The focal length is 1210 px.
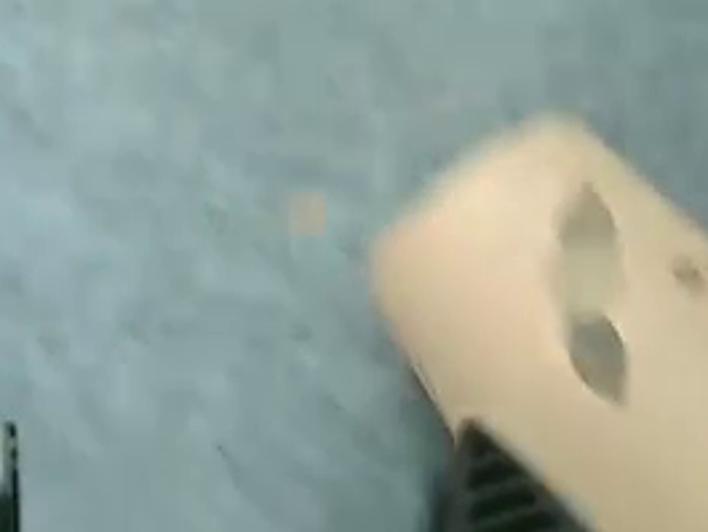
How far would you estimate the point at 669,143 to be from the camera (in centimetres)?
28.1

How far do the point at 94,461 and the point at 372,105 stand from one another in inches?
3.83

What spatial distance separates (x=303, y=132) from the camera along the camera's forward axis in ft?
0.87

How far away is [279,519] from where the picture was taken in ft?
0.81

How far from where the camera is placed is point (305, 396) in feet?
0.83

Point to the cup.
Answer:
[663, 388]

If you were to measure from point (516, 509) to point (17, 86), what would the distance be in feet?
0.56

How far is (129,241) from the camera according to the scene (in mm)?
253

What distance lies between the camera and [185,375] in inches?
9.82

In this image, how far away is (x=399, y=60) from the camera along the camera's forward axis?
271 mm

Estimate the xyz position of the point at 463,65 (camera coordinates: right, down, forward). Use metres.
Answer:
(0.023, -0.044, 0.273)

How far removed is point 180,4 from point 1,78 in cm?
4.3

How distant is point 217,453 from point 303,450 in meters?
0.02

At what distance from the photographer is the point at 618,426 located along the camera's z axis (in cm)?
19.3

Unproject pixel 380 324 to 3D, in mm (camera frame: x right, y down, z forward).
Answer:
(5, 12, 261)
